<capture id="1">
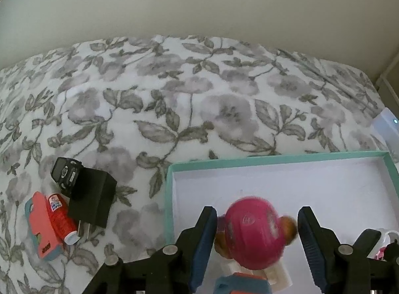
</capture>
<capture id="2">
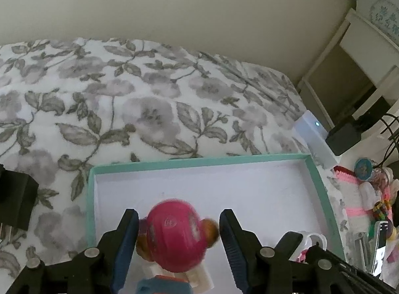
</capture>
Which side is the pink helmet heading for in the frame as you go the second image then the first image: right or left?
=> Right
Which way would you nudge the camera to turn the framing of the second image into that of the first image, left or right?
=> Left
